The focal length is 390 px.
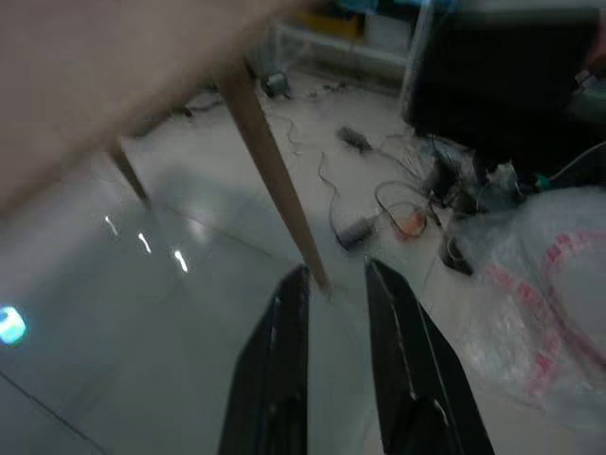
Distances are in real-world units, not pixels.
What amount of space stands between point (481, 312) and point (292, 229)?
0.500 m

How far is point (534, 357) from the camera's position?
0.809 m

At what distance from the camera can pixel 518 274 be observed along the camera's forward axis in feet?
2.893

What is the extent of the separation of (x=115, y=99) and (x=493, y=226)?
3.181 feet

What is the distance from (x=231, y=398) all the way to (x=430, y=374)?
0.123 feet

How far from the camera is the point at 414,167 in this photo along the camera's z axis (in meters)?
1.258

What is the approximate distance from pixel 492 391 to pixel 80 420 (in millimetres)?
866

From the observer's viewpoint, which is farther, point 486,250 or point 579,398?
point 486,250

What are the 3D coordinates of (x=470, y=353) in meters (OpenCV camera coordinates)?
(0.357, 0.278, 0.852)

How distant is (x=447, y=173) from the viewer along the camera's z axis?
116.5cm

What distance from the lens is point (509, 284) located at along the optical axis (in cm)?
89.4

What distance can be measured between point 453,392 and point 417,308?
0.068 feet

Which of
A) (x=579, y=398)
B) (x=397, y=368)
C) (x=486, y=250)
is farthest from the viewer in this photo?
(x=486, y=250)

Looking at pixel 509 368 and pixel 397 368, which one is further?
pixel 509 368

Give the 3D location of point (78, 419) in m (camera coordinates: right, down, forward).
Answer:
(-0.490, 0.409, 0.818)

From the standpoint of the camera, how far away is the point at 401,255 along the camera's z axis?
104.4 centimetres

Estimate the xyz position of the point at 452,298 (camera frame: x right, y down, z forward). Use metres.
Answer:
(0.353, 0.174, 0.950)

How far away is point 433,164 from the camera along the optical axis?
125.8 cm

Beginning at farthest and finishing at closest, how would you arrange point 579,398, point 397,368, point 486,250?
point 486,250 → point 579,398 → point 397,368

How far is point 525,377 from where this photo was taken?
31.18 inches

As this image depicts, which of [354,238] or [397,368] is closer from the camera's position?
[397,368]

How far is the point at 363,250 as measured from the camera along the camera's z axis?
1053mm

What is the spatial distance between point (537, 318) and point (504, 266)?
13.2cm
